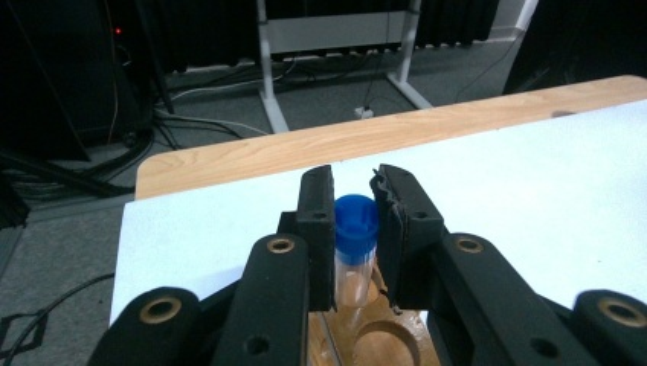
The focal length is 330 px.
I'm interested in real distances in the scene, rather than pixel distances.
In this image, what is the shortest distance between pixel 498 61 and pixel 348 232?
8.337 feet

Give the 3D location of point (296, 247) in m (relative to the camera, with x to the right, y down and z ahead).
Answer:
(-0.006, 0.014, 0.070)

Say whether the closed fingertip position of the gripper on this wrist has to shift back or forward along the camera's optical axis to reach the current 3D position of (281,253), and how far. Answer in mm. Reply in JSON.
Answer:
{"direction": "back", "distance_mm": 45}

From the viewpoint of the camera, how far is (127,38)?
125.1 centimetres

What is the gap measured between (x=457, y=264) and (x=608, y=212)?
0.321 metres

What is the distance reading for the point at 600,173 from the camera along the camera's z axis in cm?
33.4

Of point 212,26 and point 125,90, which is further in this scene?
point 212,26

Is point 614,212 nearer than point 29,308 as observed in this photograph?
Yes

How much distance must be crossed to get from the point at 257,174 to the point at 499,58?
243.7cm

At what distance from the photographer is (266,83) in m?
1.610

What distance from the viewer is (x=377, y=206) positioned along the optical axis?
0.298ft

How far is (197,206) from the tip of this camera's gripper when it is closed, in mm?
208

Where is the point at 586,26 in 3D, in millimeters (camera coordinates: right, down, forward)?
(896, -534, 1120)

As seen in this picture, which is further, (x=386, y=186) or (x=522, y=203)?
(x=522, y=203)

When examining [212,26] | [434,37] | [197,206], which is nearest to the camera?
[197,206]

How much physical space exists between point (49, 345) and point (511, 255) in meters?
1.032

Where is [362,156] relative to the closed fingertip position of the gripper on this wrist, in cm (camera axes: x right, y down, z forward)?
(3.4, -3.8, 25.9)

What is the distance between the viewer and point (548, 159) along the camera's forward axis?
0.348 m

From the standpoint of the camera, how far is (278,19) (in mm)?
1523

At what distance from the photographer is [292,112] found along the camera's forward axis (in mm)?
1625

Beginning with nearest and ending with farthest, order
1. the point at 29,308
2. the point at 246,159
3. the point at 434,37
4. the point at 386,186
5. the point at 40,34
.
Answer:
1. the point at 386,186
2. the point at 246,159
3. the point at 29,308
4. the point at 40,34
5. the point at 434,37

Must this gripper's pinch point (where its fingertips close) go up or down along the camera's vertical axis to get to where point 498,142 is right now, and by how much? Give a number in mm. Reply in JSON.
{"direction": "up", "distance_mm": 53}

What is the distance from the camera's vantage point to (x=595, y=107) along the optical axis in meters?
0.480

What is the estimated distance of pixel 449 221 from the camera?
278mm

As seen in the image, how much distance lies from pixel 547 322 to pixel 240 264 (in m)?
0.217

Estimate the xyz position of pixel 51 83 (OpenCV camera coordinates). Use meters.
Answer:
(-0.893, -0.330, 1.078)

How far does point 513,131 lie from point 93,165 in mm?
1407
